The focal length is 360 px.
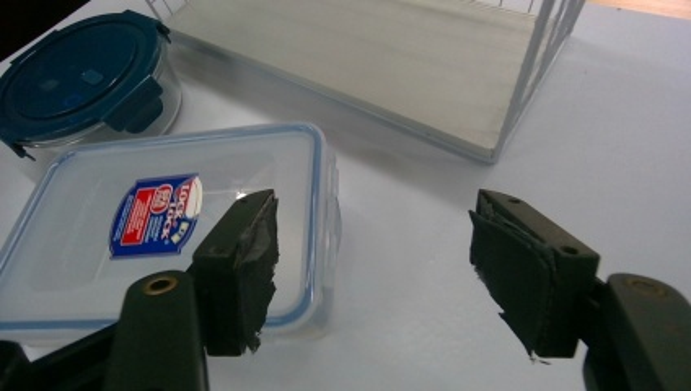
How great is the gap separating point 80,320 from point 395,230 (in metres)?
0.186

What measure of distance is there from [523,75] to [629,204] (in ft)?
0.397

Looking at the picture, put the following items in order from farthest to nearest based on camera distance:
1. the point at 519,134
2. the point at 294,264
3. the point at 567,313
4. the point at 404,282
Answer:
the point at 519,134 > the point at 404,282 > the point at 294,264 > the point at 567,313

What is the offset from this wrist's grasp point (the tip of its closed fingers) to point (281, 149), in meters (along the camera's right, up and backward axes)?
(-0.047, 0.034, -0.099)

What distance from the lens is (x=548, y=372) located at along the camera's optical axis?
0.633 feet

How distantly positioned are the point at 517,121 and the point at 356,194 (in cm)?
13.7

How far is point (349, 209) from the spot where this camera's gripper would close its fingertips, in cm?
15.0

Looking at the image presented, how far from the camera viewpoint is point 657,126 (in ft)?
0.833

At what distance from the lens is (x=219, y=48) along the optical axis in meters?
0.362

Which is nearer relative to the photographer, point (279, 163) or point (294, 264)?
point (294, 264)

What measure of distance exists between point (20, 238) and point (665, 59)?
18.73 inches

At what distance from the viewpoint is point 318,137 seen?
21.2 centimetres

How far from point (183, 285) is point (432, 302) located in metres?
0.183

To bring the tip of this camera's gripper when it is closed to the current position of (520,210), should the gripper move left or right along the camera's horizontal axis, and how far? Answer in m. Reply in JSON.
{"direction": "right", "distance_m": 0.034}

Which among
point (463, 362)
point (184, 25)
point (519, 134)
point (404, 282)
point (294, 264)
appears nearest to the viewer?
point (294, 264)

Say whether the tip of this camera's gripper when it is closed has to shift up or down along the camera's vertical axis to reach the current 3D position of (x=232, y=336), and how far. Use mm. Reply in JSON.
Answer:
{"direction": "down", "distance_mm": 22}

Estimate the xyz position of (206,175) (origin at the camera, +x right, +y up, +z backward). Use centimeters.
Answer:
(-8.2, 1.2, -20.9)

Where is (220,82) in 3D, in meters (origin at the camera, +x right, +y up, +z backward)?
(-0.125, 0.114, -0.356)

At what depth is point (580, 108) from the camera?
27.2cm

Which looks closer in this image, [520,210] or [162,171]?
[520,210]

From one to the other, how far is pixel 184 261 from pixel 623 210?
26.8 centimetres

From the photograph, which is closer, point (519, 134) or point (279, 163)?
point (279, 163)

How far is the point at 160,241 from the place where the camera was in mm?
189

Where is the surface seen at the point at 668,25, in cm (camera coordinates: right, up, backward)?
(27.5, 14.4, -30.0)

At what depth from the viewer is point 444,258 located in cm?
23.3

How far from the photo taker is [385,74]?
0.993ft

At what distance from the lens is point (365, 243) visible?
24.7 cm
